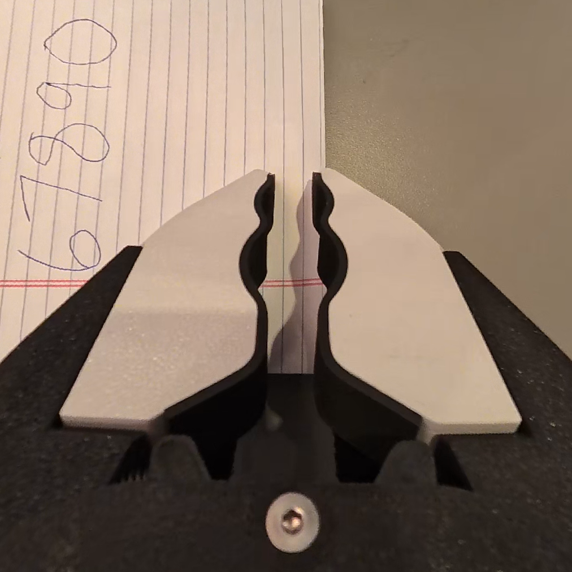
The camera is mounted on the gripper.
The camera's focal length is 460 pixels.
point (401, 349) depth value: 3.0 inches
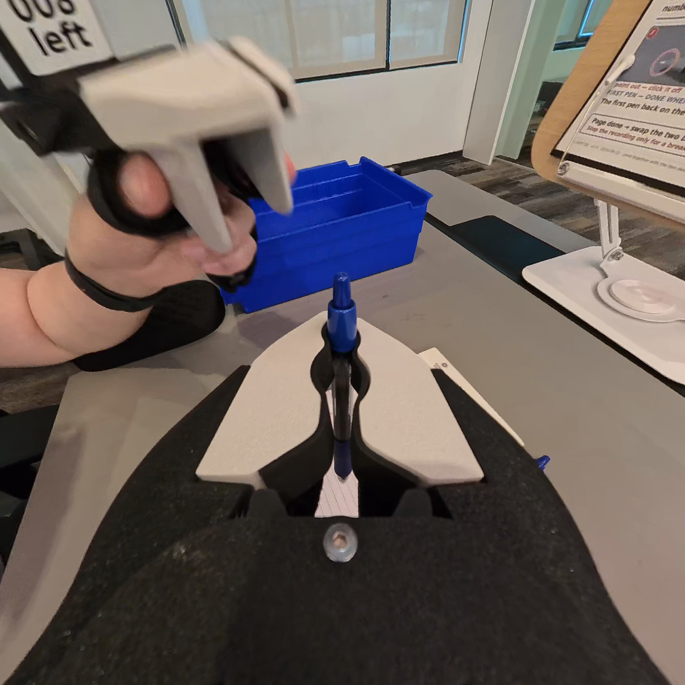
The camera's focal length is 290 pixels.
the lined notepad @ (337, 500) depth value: 9.0 inches
